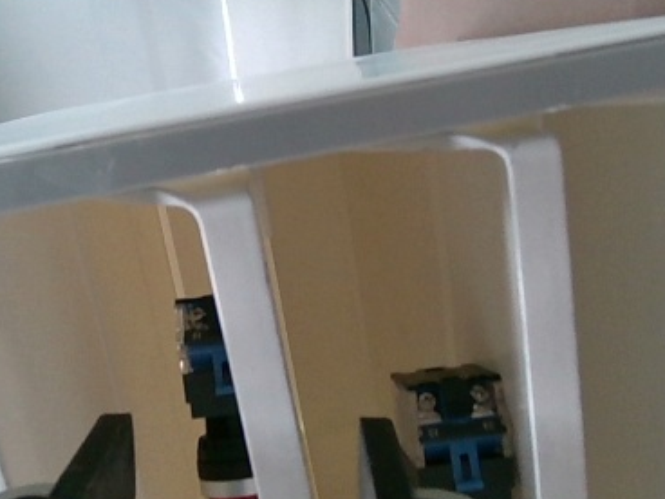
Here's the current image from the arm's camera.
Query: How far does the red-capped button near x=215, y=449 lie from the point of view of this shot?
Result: about 9.1 in
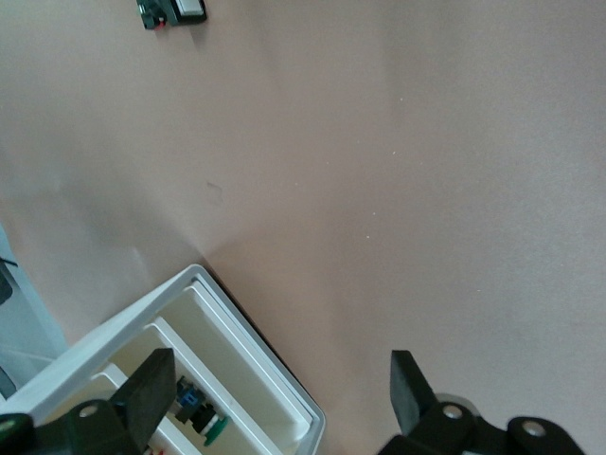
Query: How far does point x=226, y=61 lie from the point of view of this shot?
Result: about 12.9 in
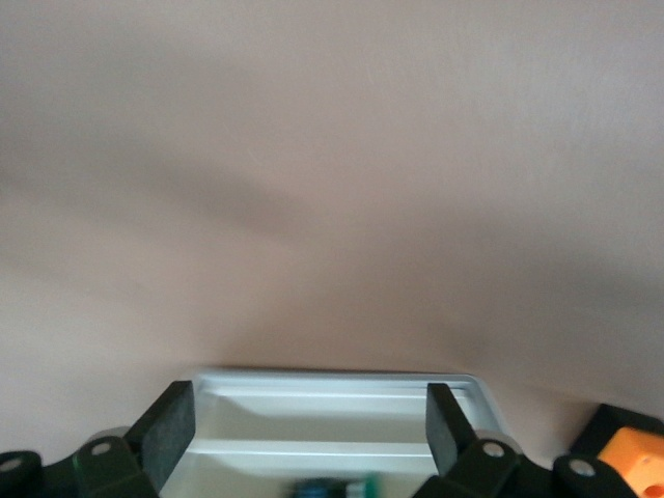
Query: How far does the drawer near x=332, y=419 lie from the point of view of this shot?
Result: about 15.9 in
